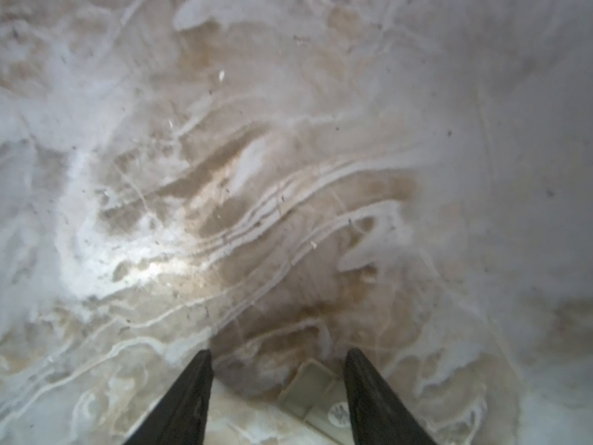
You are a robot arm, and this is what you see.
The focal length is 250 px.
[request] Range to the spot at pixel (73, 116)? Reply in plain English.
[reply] 8.0 cm.
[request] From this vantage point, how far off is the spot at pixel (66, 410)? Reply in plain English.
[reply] 9.7 cm, roughly.
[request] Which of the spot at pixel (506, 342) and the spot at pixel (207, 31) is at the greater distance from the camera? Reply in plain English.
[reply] The more distant is the spot at pixel (506, 342).
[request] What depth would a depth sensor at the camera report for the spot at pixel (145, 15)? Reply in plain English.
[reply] I'd say 7.6 cm.
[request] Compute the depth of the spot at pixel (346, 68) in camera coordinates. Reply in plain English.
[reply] The camera is 8.3 cm from the spot at pixel (346, 68).
